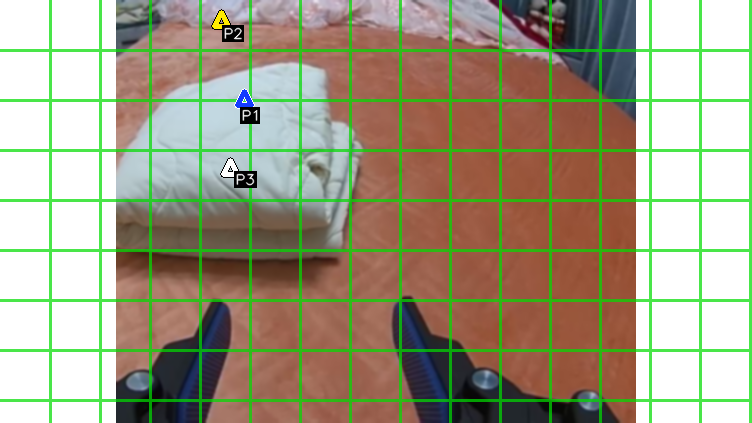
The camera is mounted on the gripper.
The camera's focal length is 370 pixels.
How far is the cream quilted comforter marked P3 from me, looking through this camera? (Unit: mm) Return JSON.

{"estimate_mm": 336}

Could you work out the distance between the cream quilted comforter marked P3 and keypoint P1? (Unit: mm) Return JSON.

{"estimate_mm": 129}

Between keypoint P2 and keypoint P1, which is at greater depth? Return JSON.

{"estimate": "keypoint P2"}

